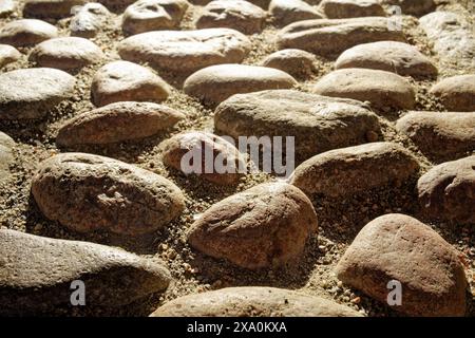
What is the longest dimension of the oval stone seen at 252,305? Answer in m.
about 0.145 m
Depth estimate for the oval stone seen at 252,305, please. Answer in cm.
about 55.3 cm
